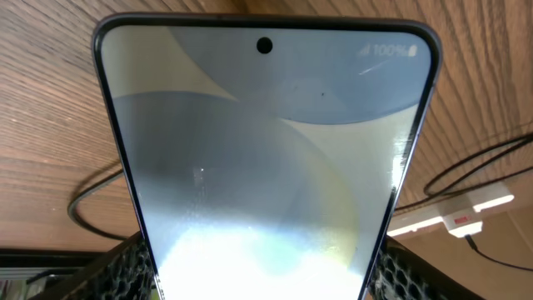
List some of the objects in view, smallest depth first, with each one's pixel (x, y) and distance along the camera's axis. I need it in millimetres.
- black cable: [72, 213]; 229 mm
- black cable: [57, 272]; 335 mm
- white power strip: [459, 214]; 435 mm

